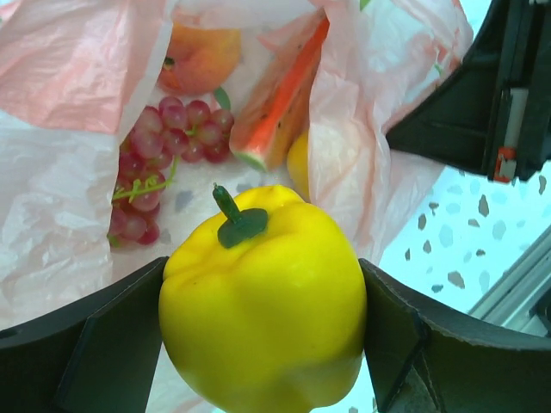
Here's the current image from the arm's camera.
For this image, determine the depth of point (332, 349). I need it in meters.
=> 0.100 m
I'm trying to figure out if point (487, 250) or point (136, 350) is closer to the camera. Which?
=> Point (136, 350)
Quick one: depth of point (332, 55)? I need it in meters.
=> 0.224 m
